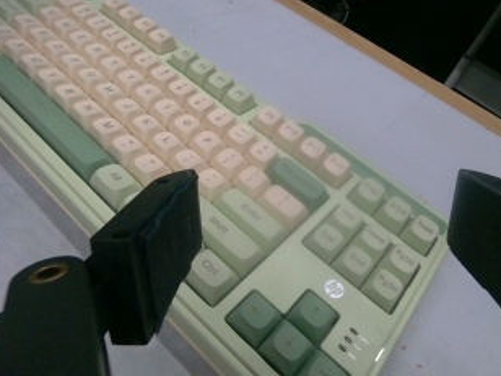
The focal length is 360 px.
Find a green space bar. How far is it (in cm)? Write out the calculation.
Position in the image: (38, 109)
Opposite edges: (30, 124), (52, 102)
Apparent size = √((52 - 30)² + (124 - 102)²) = 31 px
True size ≈ 1.7 cm
Distance = focal length · true size / apparent size = 360 · 1.7 / 31 = 19.7 cm
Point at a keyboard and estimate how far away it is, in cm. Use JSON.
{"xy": [109, 106], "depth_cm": 21.6}
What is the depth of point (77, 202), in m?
0.18
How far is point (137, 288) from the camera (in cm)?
6.6
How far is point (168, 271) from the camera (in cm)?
7.6
